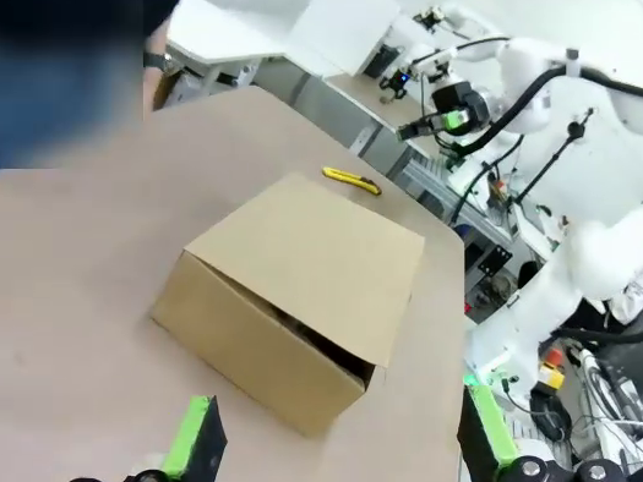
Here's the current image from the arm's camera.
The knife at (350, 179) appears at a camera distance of 83.4 cm.
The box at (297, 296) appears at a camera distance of 35.8 cm.
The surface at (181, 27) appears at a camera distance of 104.2 cm.
